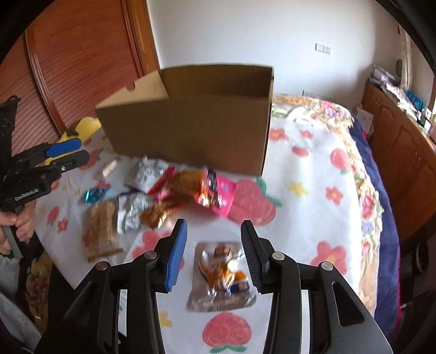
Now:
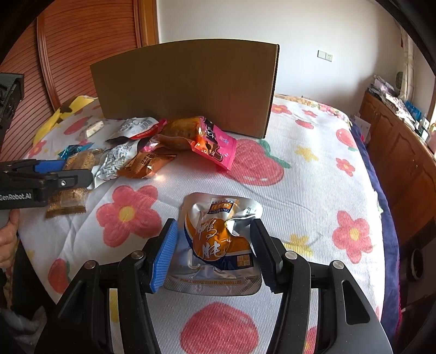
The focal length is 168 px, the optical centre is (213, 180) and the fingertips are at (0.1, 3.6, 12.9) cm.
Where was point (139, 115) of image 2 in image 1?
[150, 155]
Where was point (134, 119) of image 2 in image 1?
[146, 165]
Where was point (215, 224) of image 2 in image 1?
[221, 265]
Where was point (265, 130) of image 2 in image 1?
[262, 169]
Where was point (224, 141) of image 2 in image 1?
[224, 188]
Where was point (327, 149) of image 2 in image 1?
[319, 179]
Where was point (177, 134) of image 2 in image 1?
[184, 186]
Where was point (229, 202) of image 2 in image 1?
[227, 247]
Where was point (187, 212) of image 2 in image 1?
[199, 257]
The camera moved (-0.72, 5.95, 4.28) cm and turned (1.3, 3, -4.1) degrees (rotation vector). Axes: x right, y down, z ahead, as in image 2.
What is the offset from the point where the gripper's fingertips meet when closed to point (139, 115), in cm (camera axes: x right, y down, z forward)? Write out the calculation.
Match in image 1: (150, 155)
Lens distortion: too large to triangulate
Depth ~ 24.1 cm
Right of the camera ~ -12.0 cm
Down from the camera ~ -10.6 cm
Offset = (right, down, depth) - fingertips = (-12.0, -10.6, 24.1) - (0.1, 3.6, 12.9) = (-12.1, -14.2, 11.2) cm
Between the fingers? no
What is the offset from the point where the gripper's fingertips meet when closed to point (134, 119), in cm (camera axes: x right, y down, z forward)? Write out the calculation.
Match in image 1: (146, 165)
Lens distortion: too large to triangulate
Depth ~ 21.4 cm
Right of the camera ~ -11.6 cm
Down from the camera ~ -8.8 cm
Offset = (right, down, depth) - fingertips = (-11.6, -8.8, 21.4) - (0.1, 3.6, 12.9) = (-11.7, -12.4, 8.5) cm
Between the fingers? no
